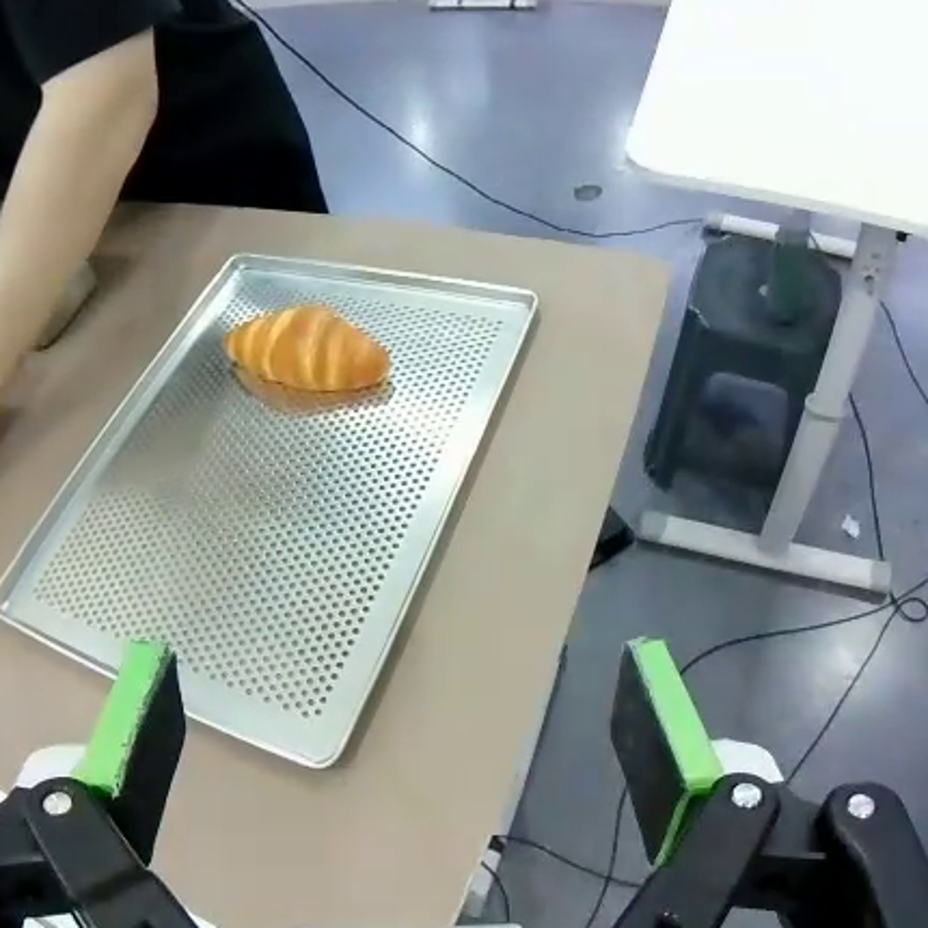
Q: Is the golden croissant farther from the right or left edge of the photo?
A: Right
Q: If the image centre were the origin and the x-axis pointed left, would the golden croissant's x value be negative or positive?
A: Positive
